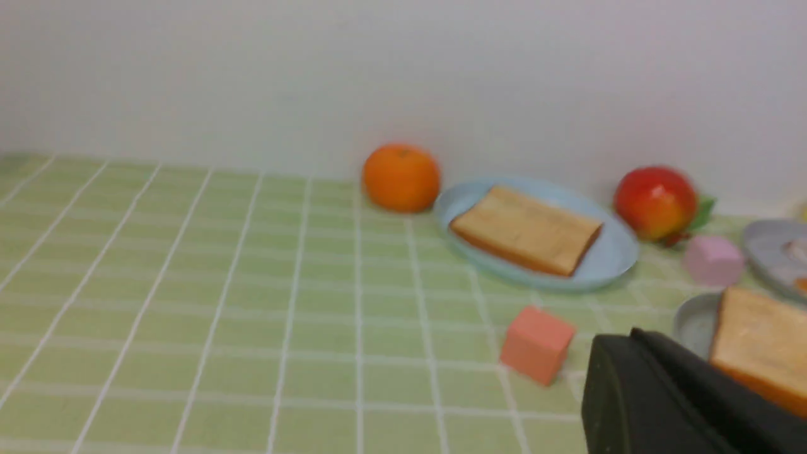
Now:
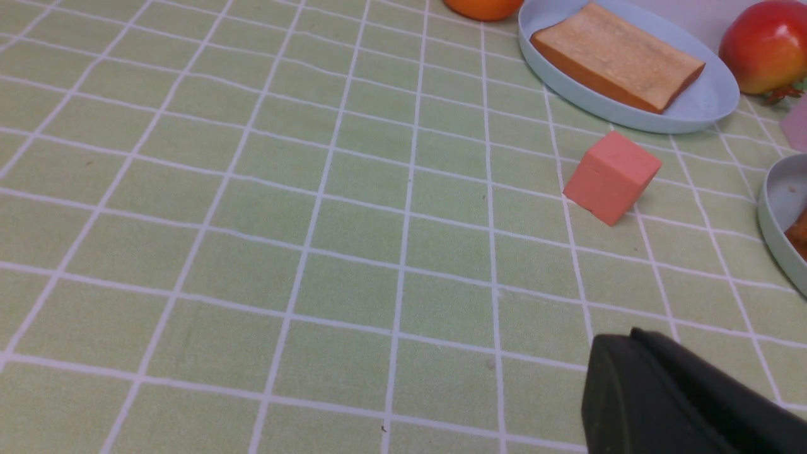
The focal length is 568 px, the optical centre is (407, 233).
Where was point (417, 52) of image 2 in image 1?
[352, 251]
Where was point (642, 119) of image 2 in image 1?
[557, 283]
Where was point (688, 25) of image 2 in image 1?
[583, 190]
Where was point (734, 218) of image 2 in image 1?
hidden
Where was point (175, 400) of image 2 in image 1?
out of view
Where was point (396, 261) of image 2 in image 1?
[353, 451]
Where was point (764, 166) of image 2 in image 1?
[672, 306]
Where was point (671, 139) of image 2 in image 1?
[586, 295]
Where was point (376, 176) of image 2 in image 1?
[327, 374]
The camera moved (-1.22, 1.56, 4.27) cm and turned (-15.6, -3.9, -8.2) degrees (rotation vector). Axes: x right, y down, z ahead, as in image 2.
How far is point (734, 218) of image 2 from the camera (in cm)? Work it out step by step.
Same point in image 1: hidden, so can't triangulate
Estimated depth ≈ 36.8 cm
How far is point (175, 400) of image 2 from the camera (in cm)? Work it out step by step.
Same point in image 1: out of view, so can't triangulate
Estimated depth ≈ 21.0 cm
